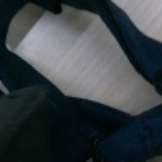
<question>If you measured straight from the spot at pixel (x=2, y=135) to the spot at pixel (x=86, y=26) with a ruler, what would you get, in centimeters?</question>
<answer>That's roughly 7.2 centimeters.</answer>
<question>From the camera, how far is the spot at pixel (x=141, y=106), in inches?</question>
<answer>About 5.2 inches.</answer>
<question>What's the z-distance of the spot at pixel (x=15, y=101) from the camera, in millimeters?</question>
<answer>Looks like 94 millimeters.</answer>
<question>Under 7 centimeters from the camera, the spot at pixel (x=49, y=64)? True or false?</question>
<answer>False.</answer>
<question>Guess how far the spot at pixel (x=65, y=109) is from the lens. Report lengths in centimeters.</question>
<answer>10.8 centimeters from the camera.</answer>
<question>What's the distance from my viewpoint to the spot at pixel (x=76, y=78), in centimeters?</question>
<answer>I'd say 13.8 centimeters.</answer>
